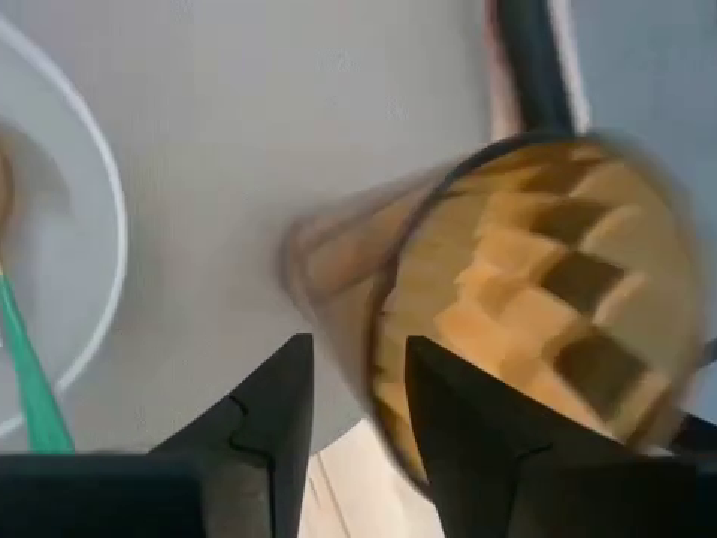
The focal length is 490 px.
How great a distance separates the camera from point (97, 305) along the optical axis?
0.210 metres

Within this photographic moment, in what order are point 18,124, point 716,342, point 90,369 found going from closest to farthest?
point 18,124
point 90,369
point 716,342

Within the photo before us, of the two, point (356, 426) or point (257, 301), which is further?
point (356, 426)

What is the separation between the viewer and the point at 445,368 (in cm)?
8.9

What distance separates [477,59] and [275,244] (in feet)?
0.473

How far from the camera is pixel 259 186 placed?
0.230 meters

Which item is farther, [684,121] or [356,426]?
[684,121]

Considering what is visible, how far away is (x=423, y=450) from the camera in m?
0.094

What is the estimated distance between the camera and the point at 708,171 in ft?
4.727

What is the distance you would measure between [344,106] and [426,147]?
0.158 feet

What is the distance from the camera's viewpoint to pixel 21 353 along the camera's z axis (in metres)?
0.197

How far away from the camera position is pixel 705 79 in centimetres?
139.4

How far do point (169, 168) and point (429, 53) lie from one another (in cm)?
14.2

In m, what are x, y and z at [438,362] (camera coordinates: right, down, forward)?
(0.015, 0.017, 0.092)

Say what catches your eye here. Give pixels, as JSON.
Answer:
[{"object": "amber cup", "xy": [538, 301]}]

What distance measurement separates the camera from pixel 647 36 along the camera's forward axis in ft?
4.284

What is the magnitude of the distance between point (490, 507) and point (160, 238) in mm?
190

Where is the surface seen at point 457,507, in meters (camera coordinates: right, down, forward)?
(0.016, 0.038, 0.079)
